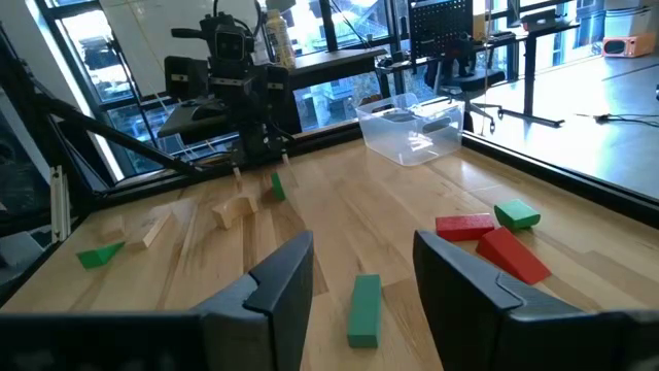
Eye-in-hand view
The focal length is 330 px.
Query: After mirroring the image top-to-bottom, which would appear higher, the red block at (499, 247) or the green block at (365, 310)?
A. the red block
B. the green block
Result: B
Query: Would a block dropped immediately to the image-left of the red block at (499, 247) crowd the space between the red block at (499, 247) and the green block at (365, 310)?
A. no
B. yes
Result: B
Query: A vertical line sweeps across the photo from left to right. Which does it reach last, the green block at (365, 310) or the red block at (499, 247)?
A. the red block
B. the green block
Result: A
